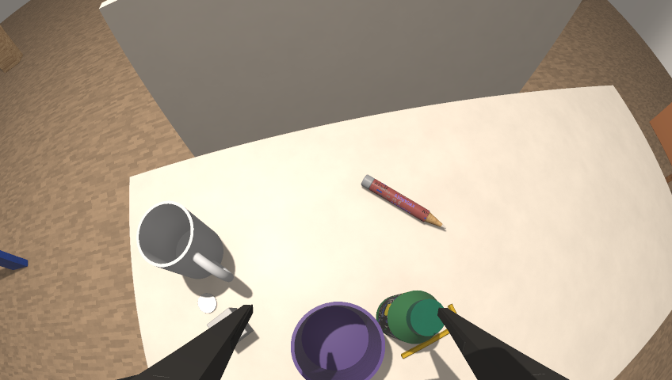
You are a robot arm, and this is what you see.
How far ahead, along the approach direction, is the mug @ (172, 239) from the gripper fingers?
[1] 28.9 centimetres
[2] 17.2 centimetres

2

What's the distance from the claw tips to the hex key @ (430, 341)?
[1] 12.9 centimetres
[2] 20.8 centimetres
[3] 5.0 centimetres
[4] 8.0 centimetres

2

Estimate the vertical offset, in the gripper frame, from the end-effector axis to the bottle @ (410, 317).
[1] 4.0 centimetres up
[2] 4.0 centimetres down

2

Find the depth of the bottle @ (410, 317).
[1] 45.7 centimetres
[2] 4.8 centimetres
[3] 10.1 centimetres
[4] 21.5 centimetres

4

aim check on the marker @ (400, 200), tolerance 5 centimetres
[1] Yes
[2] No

2

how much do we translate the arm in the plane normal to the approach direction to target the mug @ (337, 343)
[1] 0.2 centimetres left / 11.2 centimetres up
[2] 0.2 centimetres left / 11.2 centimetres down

2

